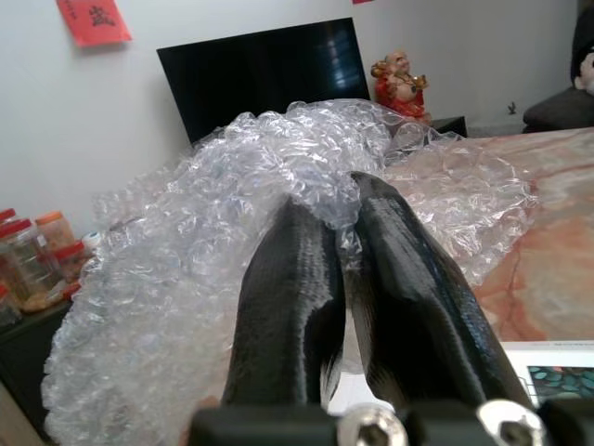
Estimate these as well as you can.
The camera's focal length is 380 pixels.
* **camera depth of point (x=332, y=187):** 7.8 cm.
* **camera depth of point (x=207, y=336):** 10.6 cm.
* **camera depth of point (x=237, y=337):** 6.5 cm.
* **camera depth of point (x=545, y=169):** 58.1 cm.
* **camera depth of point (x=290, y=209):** 7.5 cm.
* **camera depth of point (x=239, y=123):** 12.4 cm.
